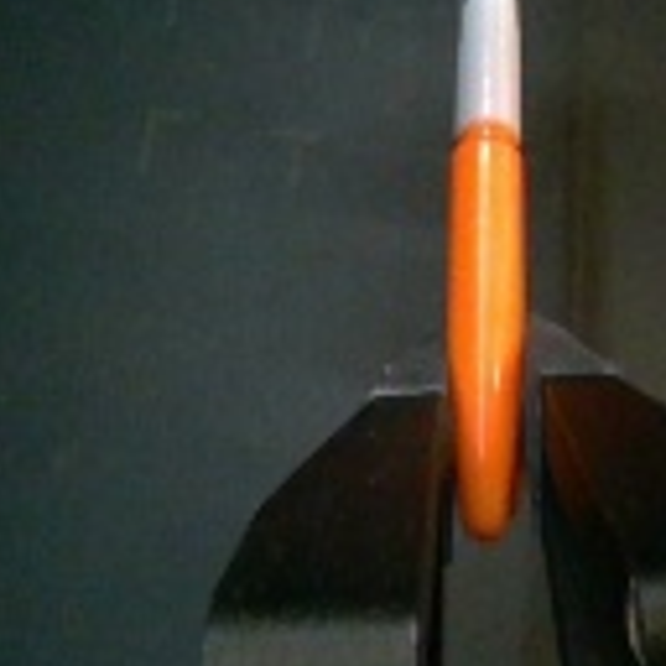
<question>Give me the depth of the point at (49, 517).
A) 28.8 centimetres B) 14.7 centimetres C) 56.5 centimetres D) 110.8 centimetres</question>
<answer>A)</answer>
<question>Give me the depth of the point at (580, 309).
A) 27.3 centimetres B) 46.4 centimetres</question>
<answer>A)</answer>
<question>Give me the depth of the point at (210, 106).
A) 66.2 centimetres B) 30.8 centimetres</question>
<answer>B)</answer>
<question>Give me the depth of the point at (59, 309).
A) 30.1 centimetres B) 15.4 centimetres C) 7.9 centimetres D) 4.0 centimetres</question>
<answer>A)</answer>
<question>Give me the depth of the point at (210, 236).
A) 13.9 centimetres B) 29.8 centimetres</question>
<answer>B)</answer>
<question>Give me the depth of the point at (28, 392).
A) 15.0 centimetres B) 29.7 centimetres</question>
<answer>B)</answer>
